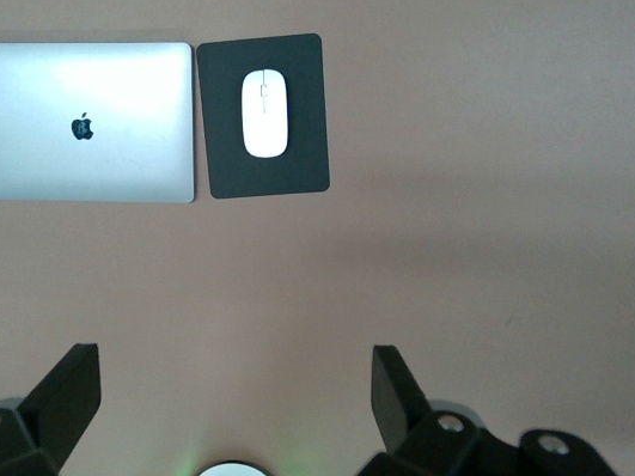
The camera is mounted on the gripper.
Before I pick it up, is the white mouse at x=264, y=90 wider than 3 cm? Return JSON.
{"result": true}
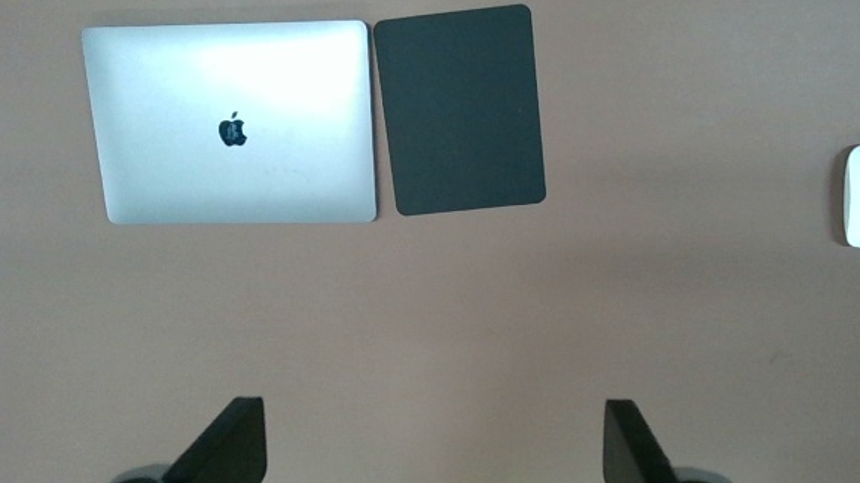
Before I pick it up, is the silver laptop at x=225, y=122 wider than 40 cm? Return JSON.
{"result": false}
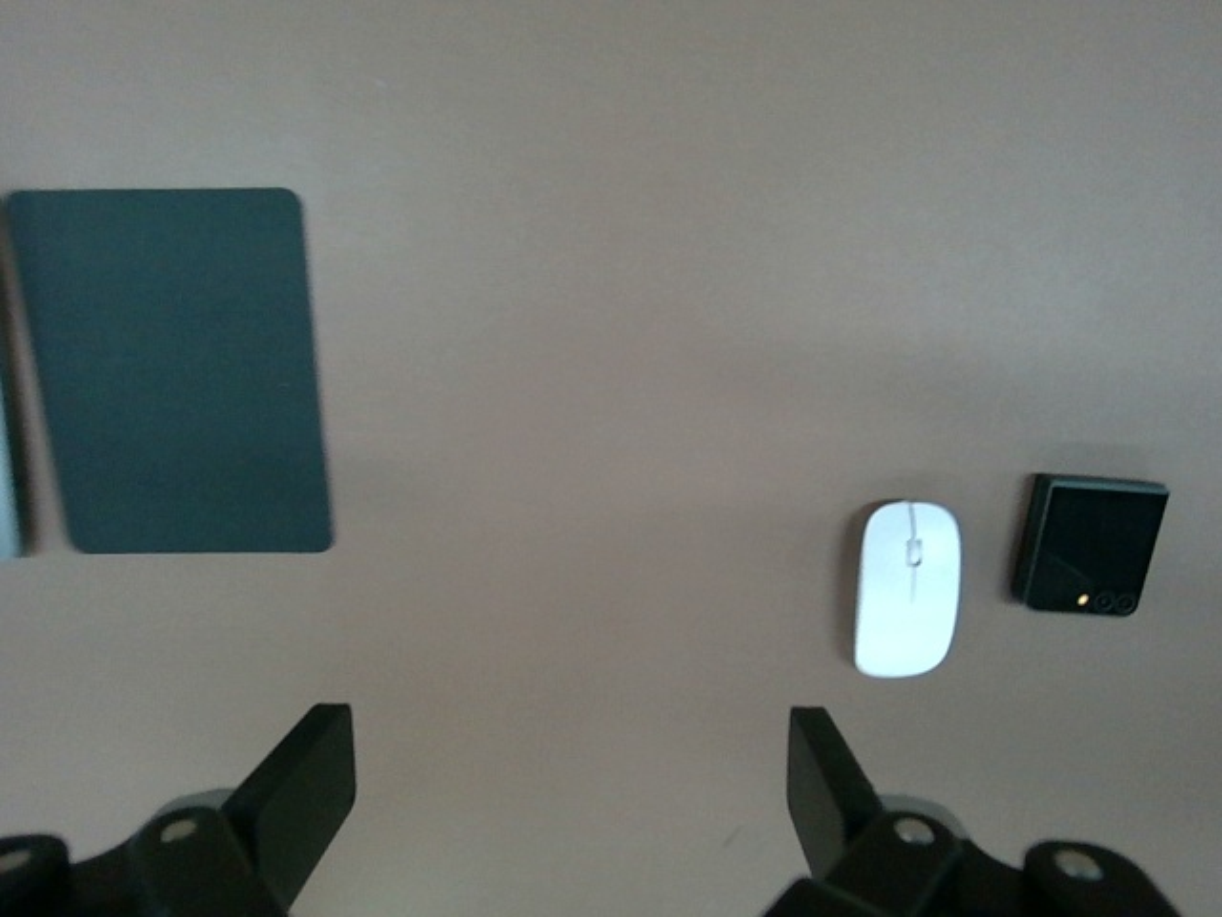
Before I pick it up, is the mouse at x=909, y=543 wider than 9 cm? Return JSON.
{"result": false}
